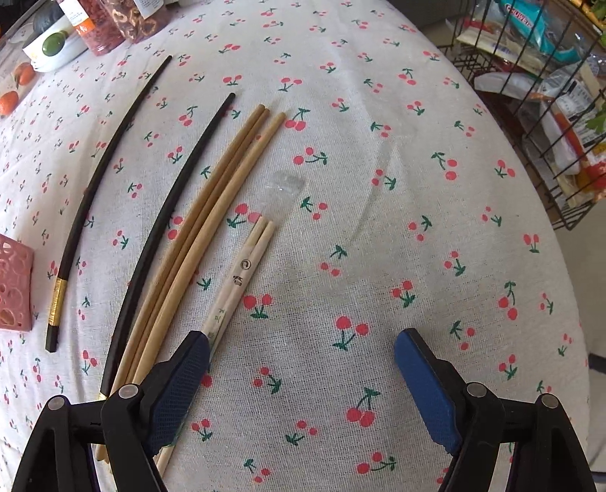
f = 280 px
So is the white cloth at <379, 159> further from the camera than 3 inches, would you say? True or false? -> True
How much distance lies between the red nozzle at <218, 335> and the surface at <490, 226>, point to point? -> Can't see any red nozzle
